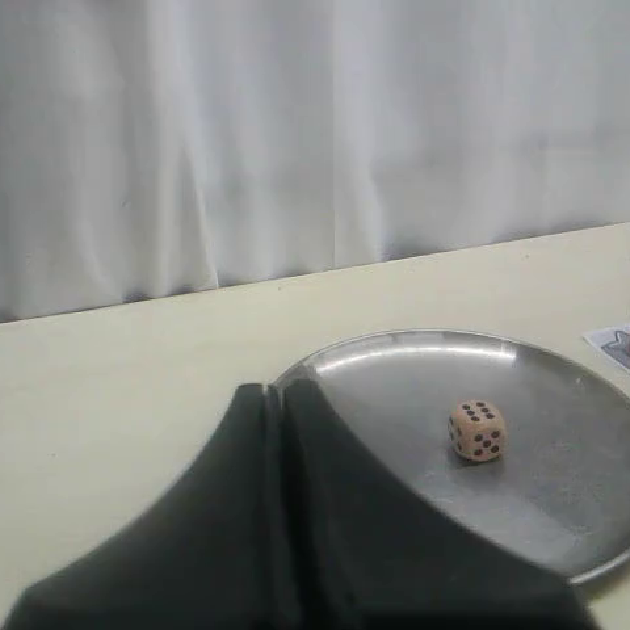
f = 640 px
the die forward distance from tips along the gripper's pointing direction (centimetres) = 24.2
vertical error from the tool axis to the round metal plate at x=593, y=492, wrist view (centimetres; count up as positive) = -17.3
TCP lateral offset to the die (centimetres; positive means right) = 12.1
